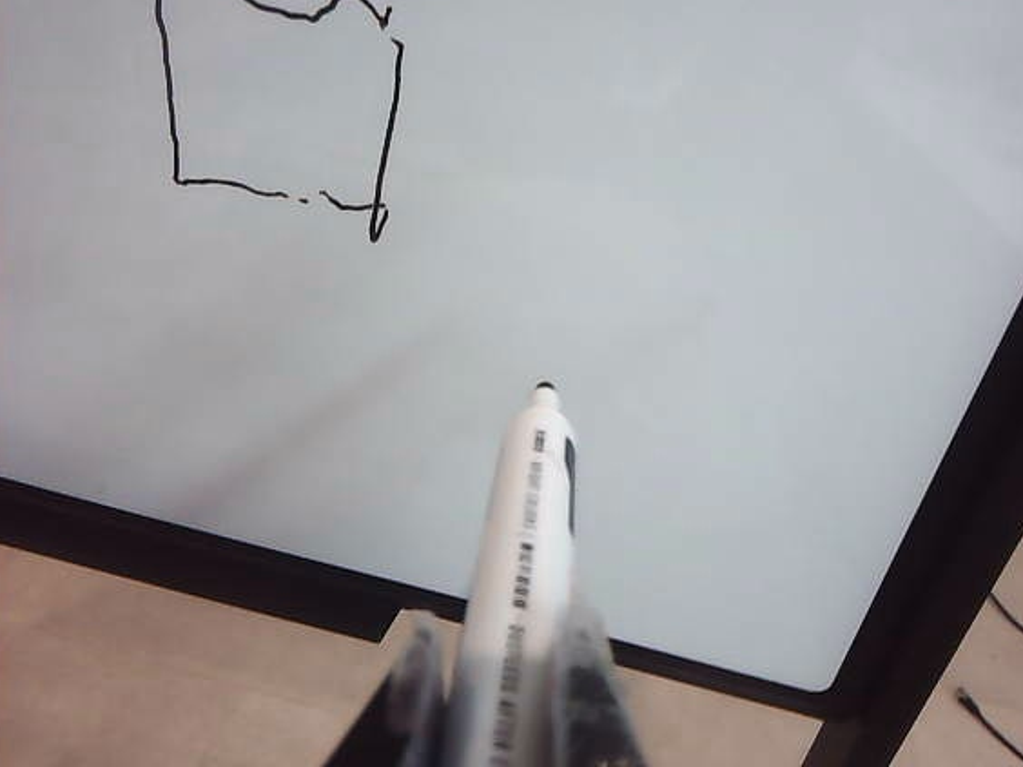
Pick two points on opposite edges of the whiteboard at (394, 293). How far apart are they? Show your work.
Real span ≈ 42.4 cm
Edge pixels: (2, 293), (1022, 293)
Span in pixels = 1022 - 2 = 1020 px
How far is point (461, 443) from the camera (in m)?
0.367
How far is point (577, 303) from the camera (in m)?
0.329
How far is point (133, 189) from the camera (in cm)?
33.8
